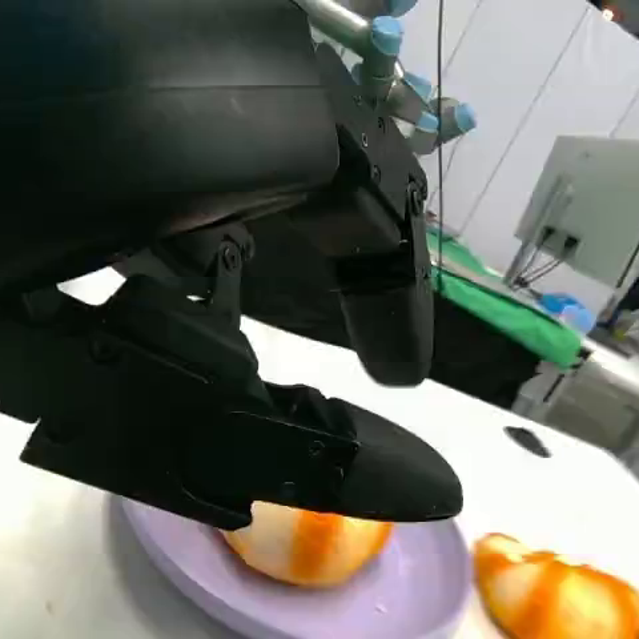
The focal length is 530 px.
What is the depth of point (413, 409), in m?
0.53
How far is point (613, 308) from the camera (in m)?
2.41
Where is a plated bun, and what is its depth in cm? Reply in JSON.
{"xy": [309, 543], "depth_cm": 22.7}
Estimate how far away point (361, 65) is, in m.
1.16
